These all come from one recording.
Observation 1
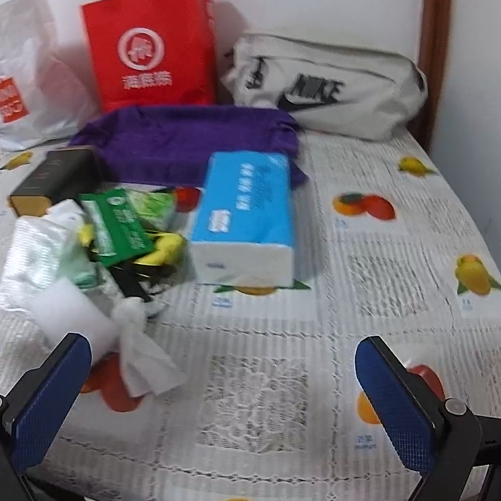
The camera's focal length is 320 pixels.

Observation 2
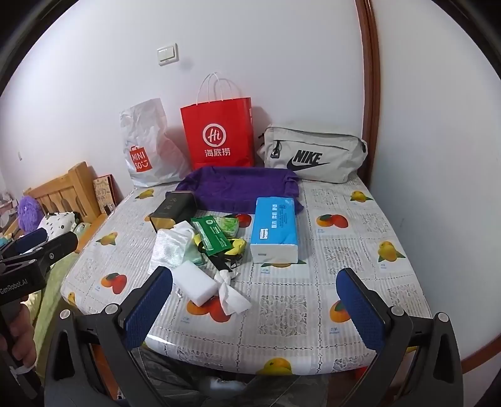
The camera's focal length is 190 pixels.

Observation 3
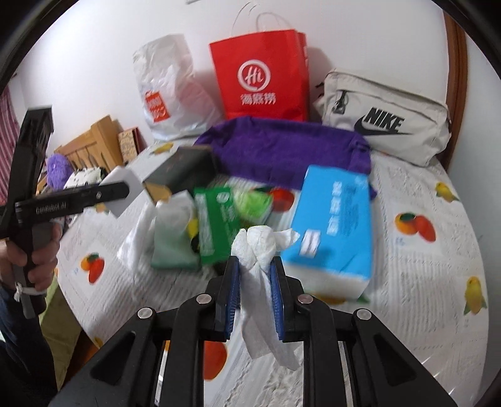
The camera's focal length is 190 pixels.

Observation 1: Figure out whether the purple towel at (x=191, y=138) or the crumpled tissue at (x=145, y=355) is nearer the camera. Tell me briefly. The nearer one is the crumpled tissue.
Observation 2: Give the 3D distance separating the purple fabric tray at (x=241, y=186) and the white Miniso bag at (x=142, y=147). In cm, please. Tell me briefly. Looks like 37.8 centimetres.
